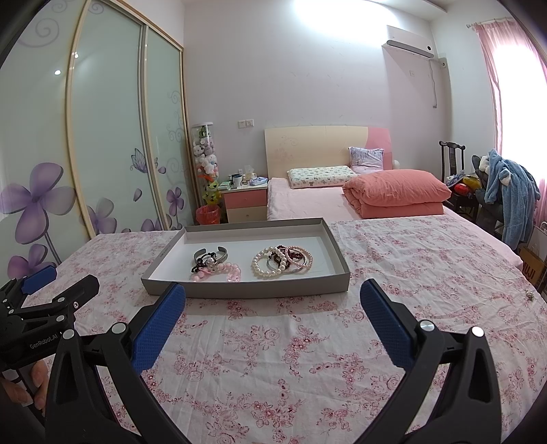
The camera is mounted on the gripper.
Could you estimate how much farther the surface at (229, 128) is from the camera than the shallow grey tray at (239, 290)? 190 centimetres
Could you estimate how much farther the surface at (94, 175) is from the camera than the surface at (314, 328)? 63 centimetres
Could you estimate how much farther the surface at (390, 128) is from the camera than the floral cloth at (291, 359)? 194 centimetres
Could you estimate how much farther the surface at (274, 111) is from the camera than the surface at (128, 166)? 91 centimetres
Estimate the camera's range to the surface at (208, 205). 225 centimetres
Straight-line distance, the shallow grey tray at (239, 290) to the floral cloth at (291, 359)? 12 centimetres
